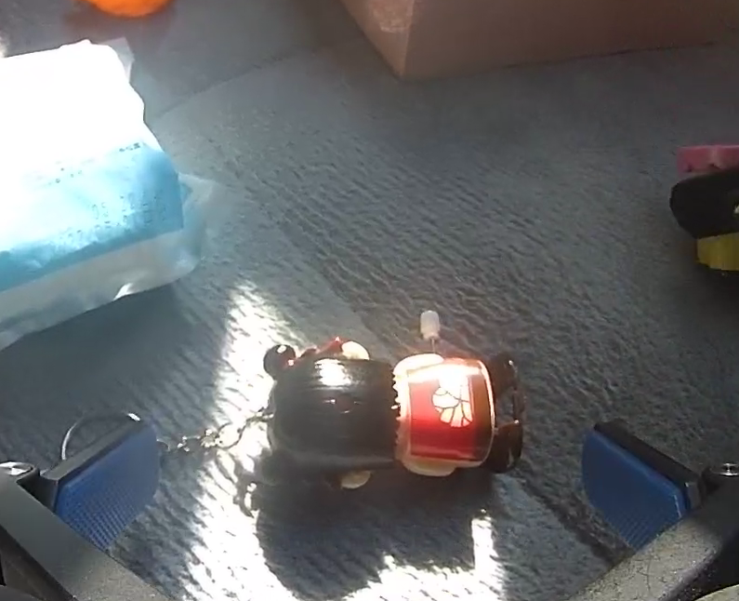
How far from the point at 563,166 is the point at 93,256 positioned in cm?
16.6

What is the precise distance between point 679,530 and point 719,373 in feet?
0.437

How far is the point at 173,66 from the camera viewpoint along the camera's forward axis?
260mm

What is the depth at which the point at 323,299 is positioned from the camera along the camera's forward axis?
206 millimetres

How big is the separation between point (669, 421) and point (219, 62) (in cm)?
21.1

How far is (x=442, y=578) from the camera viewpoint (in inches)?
6.38

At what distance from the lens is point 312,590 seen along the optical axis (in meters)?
0.156

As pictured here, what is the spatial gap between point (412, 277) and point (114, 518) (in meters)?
0.121

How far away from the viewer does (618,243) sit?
224 mm

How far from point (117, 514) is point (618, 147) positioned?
22.3cm

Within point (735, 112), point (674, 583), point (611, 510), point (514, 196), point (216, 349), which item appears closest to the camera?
point (674, 583)

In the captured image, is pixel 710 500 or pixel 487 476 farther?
pixel 487 476

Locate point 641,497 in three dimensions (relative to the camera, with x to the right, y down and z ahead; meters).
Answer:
(0.047, 0.035, 0.112)

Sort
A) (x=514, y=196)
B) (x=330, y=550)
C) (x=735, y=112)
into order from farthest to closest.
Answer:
1. (x=735, y=112)
2. (x=514, y=196)
3. (x=330, y=550)

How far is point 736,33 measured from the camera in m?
0.343

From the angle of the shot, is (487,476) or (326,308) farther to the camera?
(326,308)

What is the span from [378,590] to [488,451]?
4.3cm

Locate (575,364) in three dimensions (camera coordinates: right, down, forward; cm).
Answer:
(6.0, 1.9, 19.7)

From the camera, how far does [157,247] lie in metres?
0.180

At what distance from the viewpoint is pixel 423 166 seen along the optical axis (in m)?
0.238

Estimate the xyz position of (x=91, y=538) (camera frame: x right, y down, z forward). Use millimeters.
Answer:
(-47, 41, 106)

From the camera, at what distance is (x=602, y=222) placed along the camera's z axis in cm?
22.9

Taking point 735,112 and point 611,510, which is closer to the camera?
point 611,510
